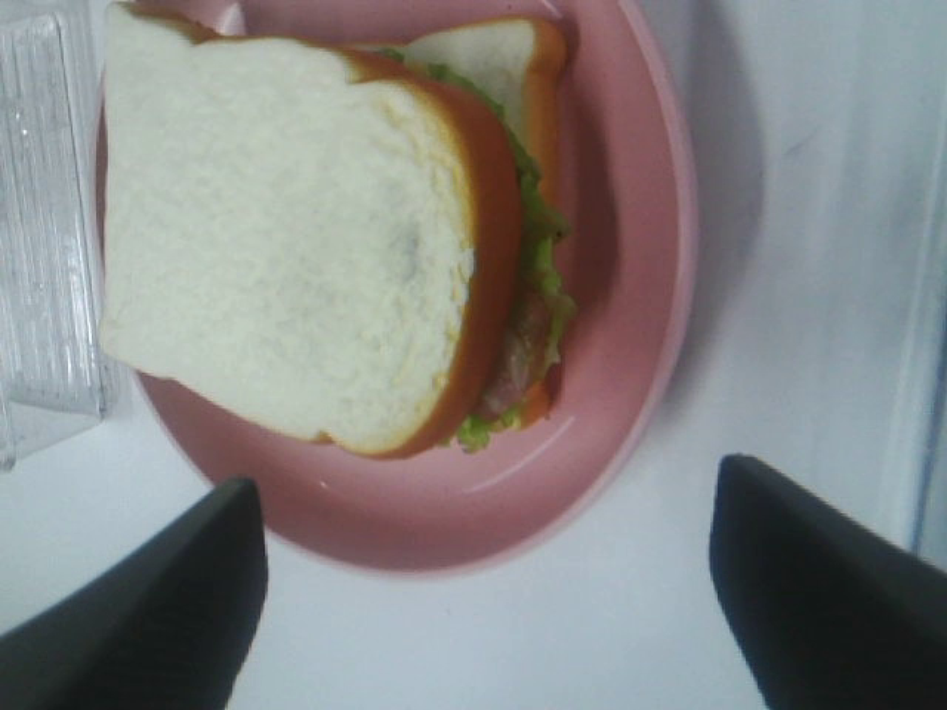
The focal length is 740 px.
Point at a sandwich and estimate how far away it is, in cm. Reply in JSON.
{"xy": [281, 237], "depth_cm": 18.7}
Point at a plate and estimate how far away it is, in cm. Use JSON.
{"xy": [622, 298], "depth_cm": 19.7}
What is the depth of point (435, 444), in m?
0.185
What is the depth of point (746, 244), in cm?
18.9
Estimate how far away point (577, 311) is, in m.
0.205
